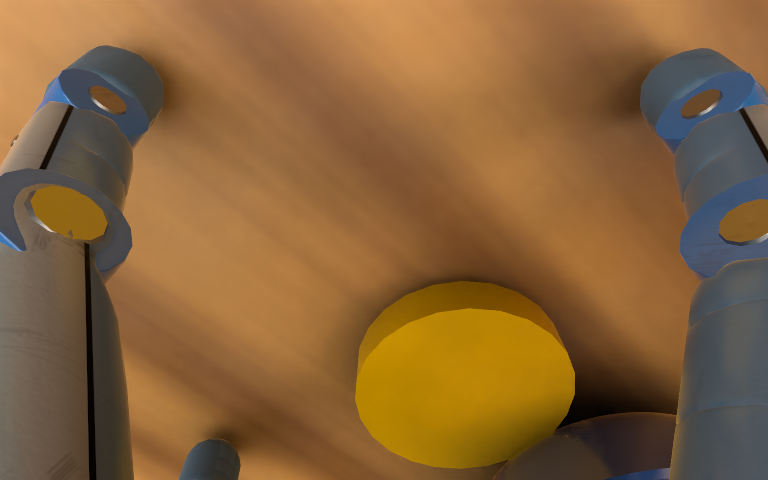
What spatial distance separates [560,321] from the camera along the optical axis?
0.15 m

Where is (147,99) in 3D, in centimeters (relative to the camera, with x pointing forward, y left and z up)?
(9.9, 4.8, 2.9)

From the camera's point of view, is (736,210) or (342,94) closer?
(736,210)

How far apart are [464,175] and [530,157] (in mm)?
17

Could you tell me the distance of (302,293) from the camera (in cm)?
14.5

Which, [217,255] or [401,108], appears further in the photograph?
[217,255]

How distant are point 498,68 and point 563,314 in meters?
0.08

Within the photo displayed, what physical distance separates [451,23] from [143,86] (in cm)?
6.7

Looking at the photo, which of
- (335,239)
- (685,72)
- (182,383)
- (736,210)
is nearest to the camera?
(736,210)

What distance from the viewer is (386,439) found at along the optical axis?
0.15 metres

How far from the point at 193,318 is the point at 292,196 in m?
0.05

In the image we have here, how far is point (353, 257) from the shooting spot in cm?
13.9

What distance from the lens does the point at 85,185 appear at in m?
0.07

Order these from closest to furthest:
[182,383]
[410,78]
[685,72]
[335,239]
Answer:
[685,72] < [410,78] < [335,239] < [182,383]

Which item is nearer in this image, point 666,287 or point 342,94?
point 342,94

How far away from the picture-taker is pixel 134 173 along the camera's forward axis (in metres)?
0.13

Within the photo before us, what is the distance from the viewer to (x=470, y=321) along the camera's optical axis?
0.13 m

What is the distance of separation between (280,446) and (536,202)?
0.410 ft

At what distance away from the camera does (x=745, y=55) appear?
0.367 ft

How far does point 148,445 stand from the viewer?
0.582ft

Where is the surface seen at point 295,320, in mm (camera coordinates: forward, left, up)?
(150, 27, -25)

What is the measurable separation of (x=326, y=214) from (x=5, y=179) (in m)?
0.08

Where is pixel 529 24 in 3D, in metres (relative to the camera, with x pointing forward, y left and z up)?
(0.109, -0.033, 0.048)
